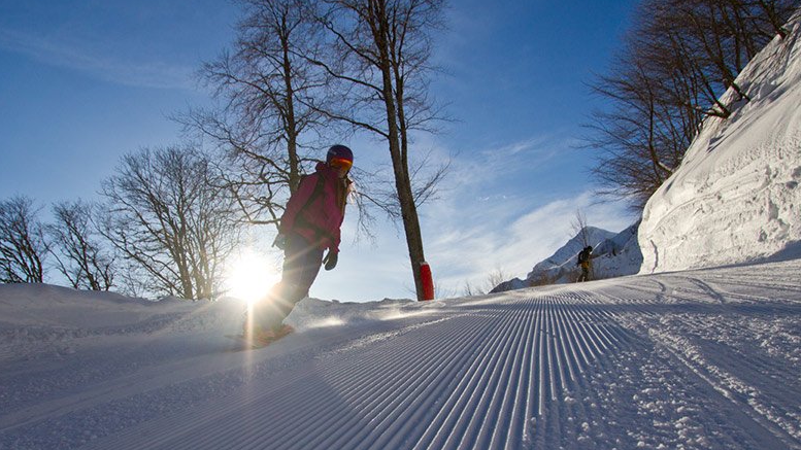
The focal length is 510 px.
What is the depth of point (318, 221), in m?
3.69
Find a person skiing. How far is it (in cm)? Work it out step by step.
Position in the image: (306, 241)
Endpoints: (262, 343), (346, 147)
Size in the image = √((346 - 262)² + (343 - 147)²) = 213 px
Real size ≈ 156.6 cm
Distance = focal length · real size / size in the image = 510 · 156.6 / 213 = 375.0 cm
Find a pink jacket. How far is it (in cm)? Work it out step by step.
Position in the image: (318, 208)
Endpoints: (309, 241), (329, 166)
Size in the image = √((329 - 309)² + (241 - 166)²) = 78 px
Real size ≈ 57.1 cm
Distance = focal length · real size / size in the image = 510 · 57.1 / 78 = 373.3 cm
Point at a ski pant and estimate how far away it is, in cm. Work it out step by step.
Position in the image: (289, 283)
Endpoints: (263, 327), (311, 245)
Size in the image = √((311 - 263)² + (327 - 245)²) = 95 px
Real size ≈ 71.1 cm
Distance = focal length · real size / size in the image = 510 · 71.1 / 95 = 381.7 cm
